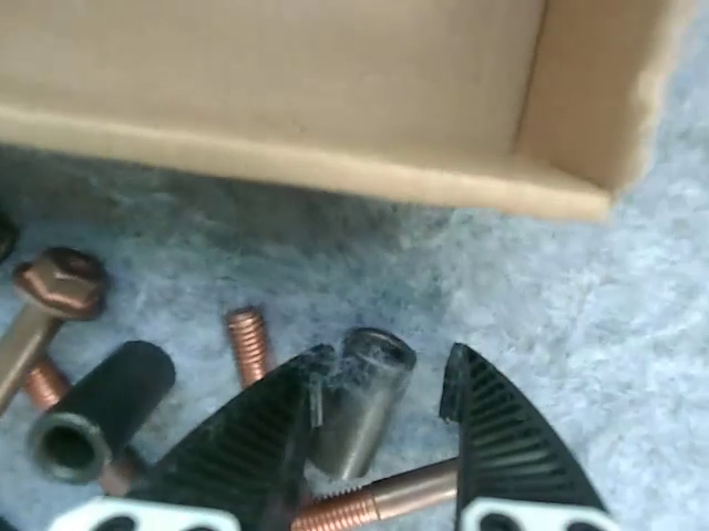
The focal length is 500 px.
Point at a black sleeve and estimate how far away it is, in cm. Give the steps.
Pixel: (360, 399)
Opposite edges: (328, 475), (388, 332)
Size in the image = sqrt((388 - 328)^2 + (475 - 332)^2) = 155 px
Physical size: about 3.7 cm
Distance from the camera = focal length * physical size / size in the image = 500 * 3.7 / 155 = 11.9 cm
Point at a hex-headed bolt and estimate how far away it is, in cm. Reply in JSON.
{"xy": [50, 292], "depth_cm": 11.2}
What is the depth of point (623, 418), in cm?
12.9
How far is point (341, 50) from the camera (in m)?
0.107
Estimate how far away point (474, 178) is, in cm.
6.3
